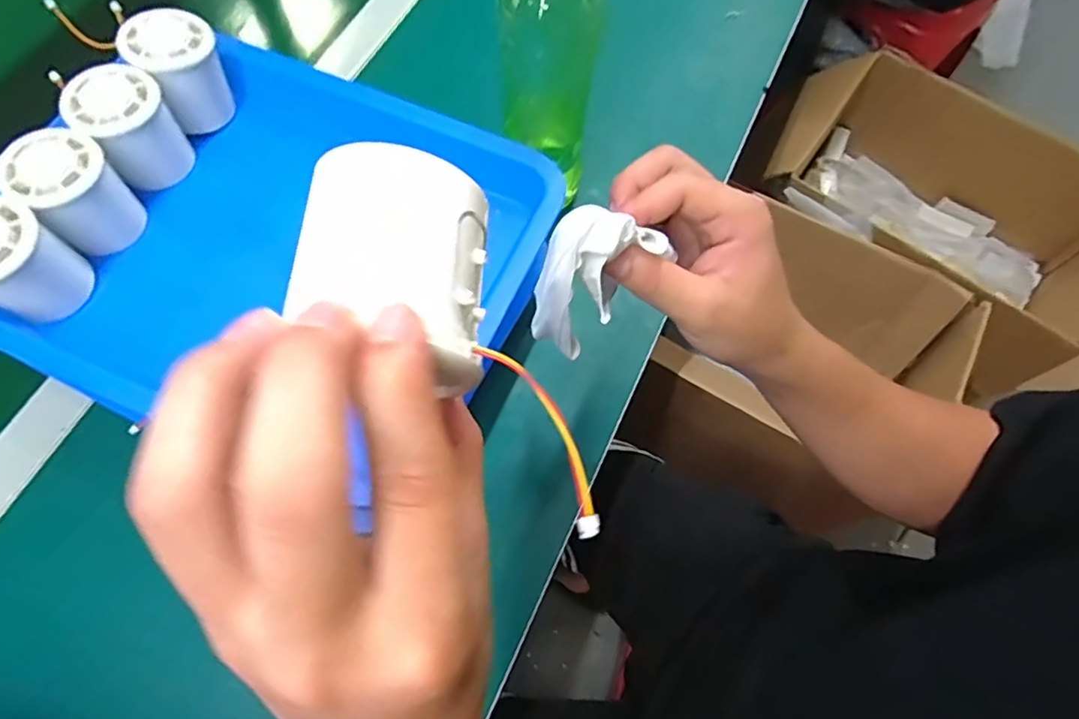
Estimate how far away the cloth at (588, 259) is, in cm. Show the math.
Edge pixels: (646, 226), (534, 339)
True size ~ 7.6 cm
Size in the image = sqrt((646 - 534)**2 + (339 - 226)**2) = 159 px
Focal length ~ 580 px
Distance from the camera = focal length * true size / size in the image = 580 * 7.6 / 159 = 27.7 cm
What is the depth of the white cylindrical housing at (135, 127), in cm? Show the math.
Edge pixels: (79, 73), (186, 176)
True size ~ 10.0 cm
Size in the image = sqrt((186 - 79)**2 + (176 - 73)**2) = 149 px
Distance from the camera = focal length * true size / size in the image = 580 * 10.0 / 149 = 38.9 cm
